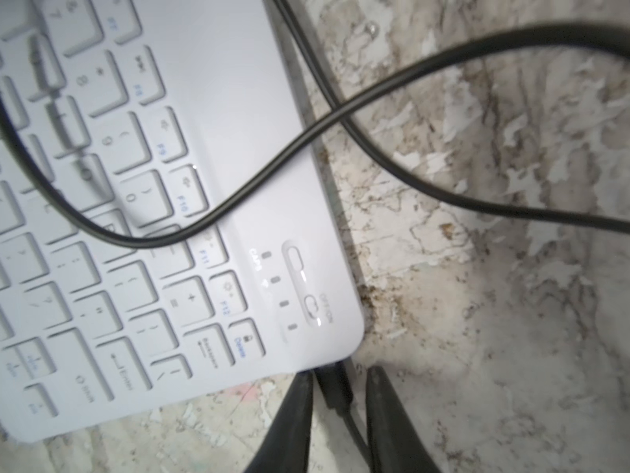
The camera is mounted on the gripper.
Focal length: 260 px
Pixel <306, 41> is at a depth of eight centimetres.
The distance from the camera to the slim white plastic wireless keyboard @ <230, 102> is eight centimetres.
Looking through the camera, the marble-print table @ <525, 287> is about eight centimetres away.
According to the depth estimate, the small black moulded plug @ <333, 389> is nine centimetres from the camera.
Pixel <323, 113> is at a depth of eight centimetres.
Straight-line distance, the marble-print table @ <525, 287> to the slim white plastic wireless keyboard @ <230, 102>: eleven centimetres.
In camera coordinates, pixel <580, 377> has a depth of nine centimetres.
